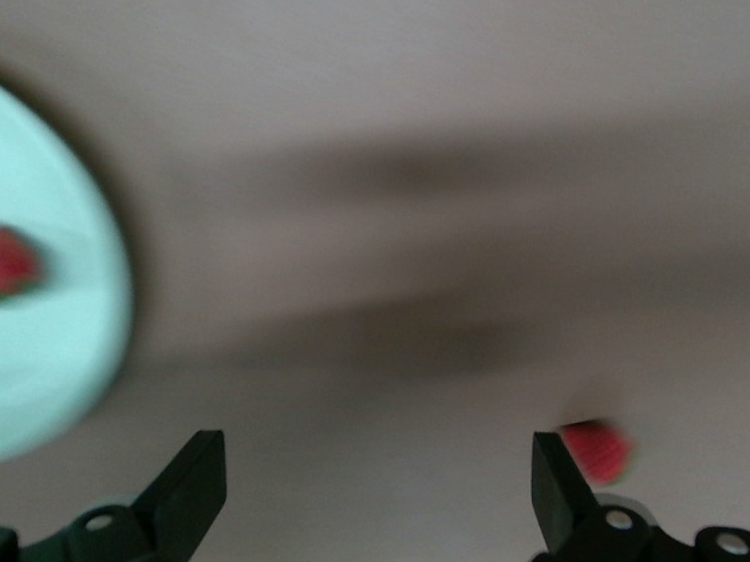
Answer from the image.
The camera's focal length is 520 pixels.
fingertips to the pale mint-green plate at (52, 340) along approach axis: 0.08 m
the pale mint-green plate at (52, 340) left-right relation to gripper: left
